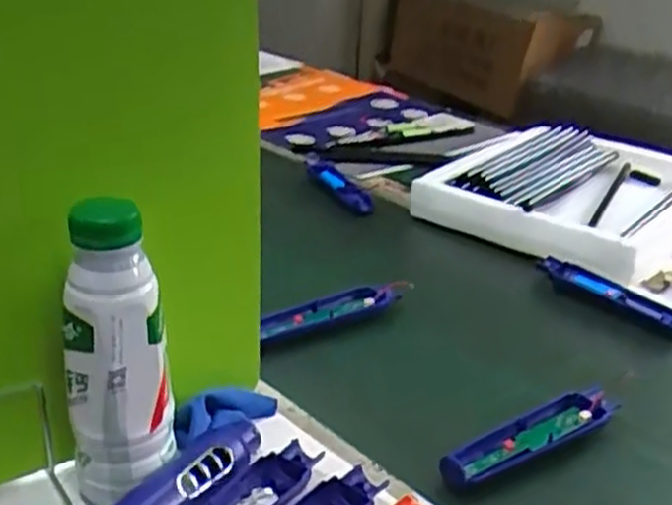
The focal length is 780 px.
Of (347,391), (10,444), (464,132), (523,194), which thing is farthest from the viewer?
(464,132)

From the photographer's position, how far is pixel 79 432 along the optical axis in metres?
0.48

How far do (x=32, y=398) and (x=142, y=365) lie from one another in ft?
0.32

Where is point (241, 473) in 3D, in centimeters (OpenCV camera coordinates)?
(-6.4, 14.8, 52.0)

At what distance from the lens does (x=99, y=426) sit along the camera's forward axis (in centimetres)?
47.3

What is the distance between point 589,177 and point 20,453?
0.86 meters

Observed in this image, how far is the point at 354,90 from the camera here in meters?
1.67

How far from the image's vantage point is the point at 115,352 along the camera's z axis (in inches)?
17.92

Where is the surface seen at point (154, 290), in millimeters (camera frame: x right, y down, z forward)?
(-110, 23, 471)

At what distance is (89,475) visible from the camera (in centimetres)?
49.7

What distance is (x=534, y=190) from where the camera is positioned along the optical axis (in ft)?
3.49

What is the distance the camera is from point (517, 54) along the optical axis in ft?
8.81

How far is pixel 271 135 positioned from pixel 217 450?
0.93m

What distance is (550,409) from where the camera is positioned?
2.049 ft

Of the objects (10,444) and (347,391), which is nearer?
(10,444)

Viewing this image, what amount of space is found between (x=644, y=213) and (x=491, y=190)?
194 millimetres

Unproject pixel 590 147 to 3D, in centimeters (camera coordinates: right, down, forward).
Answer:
(38.2, -15.7, 118.7)

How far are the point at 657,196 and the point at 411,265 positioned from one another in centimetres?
36.4

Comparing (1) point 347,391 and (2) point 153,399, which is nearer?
(2) point 153,399

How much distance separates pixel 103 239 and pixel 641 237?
2.323 feet

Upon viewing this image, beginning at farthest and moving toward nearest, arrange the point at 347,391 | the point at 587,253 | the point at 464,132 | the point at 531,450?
the point at 464,132
the point at 587,253
the point at 347,391
the point at 531,450

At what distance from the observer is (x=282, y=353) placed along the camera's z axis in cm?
71.2

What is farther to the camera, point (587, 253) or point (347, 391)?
point (587, 253)
